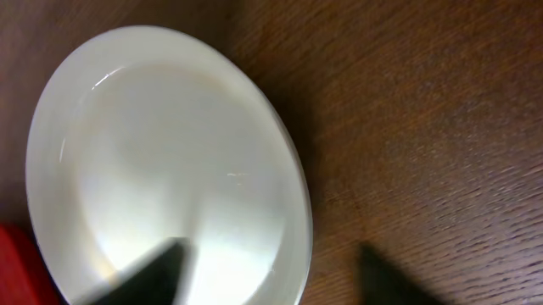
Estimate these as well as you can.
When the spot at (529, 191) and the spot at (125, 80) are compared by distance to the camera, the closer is the spot at (529, 191).
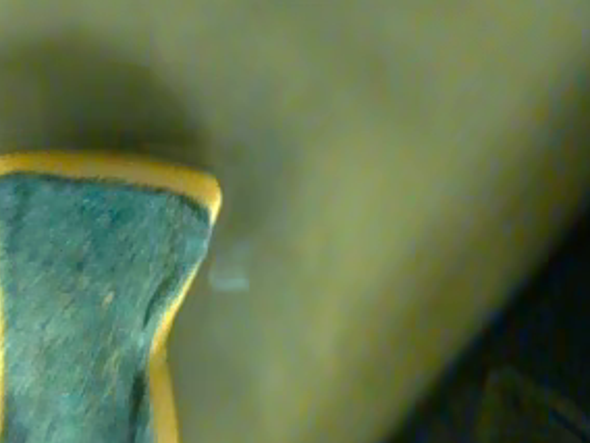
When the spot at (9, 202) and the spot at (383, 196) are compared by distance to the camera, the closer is the spot at (9, 202).
